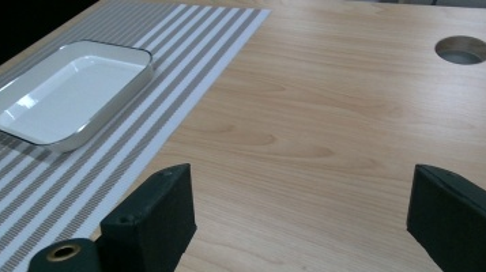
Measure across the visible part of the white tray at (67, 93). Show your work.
True size: about 15.9 cm
Edge pixels: (12, 135), (141, 49)
Apparent size = sqrt((141 - 12)^2 + (135 - 49)^2) = 155 px
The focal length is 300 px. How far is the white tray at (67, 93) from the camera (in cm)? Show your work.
Distance = focal length * true size / apparent size = 300 * 15.9 / 155 = 30.8 cm
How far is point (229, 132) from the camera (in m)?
0.262
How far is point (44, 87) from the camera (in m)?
0.348
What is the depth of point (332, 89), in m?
0.279
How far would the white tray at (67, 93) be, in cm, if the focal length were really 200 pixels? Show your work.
Distance = focal length * true size / apparent size = 200 * 15.9 / 155 = 20.5 cm
